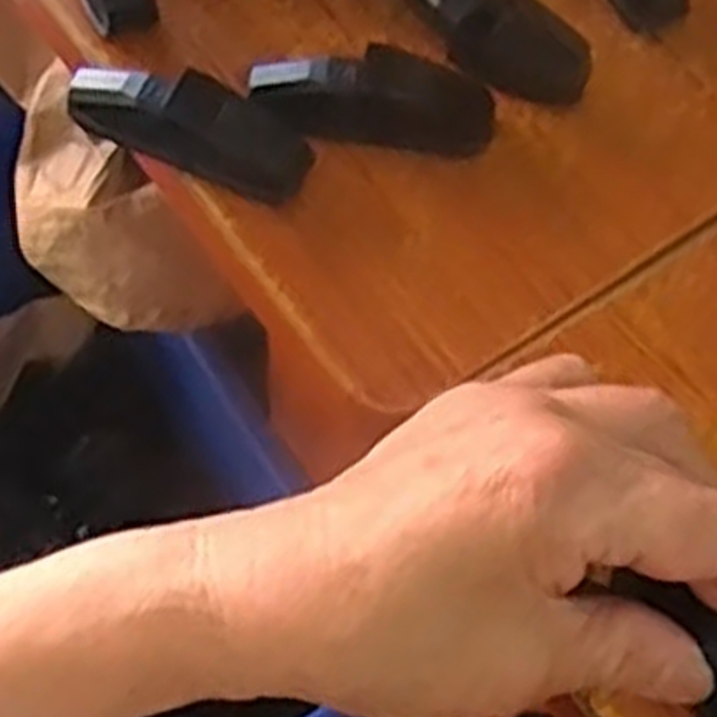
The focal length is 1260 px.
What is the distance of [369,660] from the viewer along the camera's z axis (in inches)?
11.03

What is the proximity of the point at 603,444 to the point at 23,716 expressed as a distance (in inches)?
5.88

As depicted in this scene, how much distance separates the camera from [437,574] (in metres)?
0.279

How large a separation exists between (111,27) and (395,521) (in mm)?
200

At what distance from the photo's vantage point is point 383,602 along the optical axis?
0.279m

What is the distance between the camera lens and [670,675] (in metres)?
0.312

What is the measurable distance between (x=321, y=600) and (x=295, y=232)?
5.38 inches

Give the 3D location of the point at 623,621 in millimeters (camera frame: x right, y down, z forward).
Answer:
(66, 65, 307)

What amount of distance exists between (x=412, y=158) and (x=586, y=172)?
5.4cm

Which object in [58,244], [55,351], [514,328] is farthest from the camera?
[55,351]

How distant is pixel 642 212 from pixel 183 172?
0.140 meters

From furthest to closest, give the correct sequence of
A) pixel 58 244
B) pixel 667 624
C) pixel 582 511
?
pixel 58 244 → pixel 667 624 → pixel 582 511

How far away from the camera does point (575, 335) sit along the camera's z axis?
368 mm

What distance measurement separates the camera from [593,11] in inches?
16.69

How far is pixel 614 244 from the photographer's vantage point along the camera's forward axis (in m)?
0.382

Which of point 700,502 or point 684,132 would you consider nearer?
point 700,502

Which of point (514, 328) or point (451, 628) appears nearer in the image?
point (451, 628)

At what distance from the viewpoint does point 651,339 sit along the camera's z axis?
369mm

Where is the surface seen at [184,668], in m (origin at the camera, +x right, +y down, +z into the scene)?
(-0.040, 0.072, 0.289)

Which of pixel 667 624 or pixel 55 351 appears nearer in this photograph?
pixel 667 624

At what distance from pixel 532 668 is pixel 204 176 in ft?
0.587

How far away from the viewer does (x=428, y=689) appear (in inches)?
11.20

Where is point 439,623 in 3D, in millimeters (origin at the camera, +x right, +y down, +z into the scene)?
(18, 60, 280)
